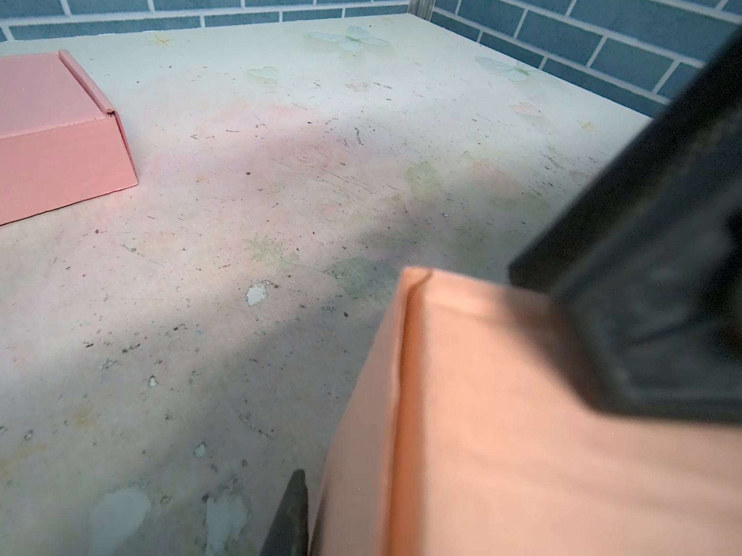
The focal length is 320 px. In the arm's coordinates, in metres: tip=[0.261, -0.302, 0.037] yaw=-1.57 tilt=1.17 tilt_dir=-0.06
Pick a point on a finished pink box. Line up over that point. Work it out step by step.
Finished pink box: at (4, 137)
Going straight down, the gripper lands at: (310, 503)
Error right in the picture ≈ -0.159 m
Error up in the picture ≈ 0.140 m
Picture right, in the arm's axes = (cos(yaw), sin(yaw)) = (cos(-1.57), sin(-1.57)) = (0.001, -1.000)
Picture up, in the arm's axes = (-sin(yaw), cos(yaw)) = (1.000, 0.001)
Move = error right × picture right + error up × picture up = -0.159 × (0.001, -1.000) + 0.140 × (1.000, 0.001) = (0.140, 0.159) m
New position = tip + move = (0.261, -0.302) + (0.140, 0.159) = (0.401, -0.143) m
Length of the move = √(0.140² + 0.159²) = 0.212 m
Lined up before the move (within 0.02 m)? 0.212 ≥ 0.02, so no
